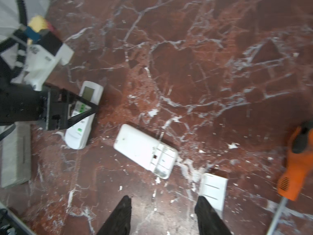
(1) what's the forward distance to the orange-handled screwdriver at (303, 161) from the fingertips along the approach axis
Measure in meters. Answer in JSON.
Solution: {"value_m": 0.072}
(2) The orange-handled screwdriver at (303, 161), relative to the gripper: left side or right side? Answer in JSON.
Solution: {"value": "right"}
